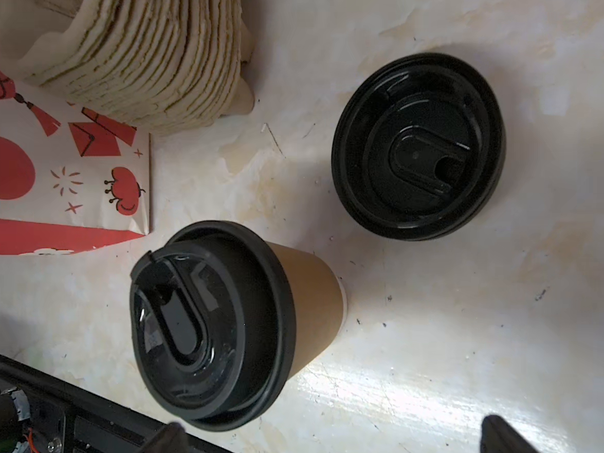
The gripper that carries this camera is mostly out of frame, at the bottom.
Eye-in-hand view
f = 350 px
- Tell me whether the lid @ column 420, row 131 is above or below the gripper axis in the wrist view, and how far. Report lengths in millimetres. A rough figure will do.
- 53 mm up
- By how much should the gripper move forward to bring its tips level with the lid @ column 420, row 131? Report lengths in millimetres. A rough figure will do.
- about 138 mm
